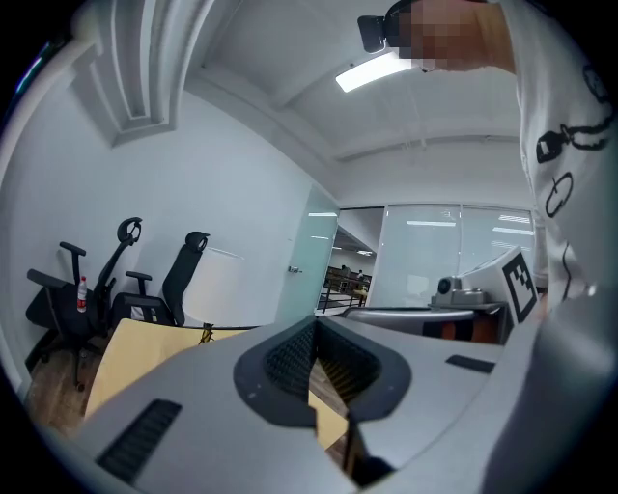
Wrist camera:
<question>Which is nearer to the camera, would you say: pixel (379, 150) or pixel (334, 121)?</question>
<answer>pixel (334, 121)</answer>
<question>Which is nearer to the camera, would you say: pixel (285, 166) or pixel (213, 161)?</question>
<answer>pixel (213, 161)</answer>
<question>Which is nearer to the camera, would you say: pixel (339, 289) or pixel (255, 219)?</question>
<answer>pixel (255, 219)</answer>
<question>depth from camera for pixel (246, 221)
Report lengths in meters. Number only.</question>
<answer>1.50</answer>
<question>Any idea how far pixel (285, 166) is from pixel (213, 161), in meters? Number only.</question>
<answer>0.91</answer>
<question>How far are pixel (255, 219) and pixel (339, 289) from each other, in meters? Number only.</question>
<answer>3.10</answer>
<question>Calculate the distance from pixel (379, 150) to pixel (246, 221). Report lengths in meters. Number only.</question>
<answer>2.52</answer>
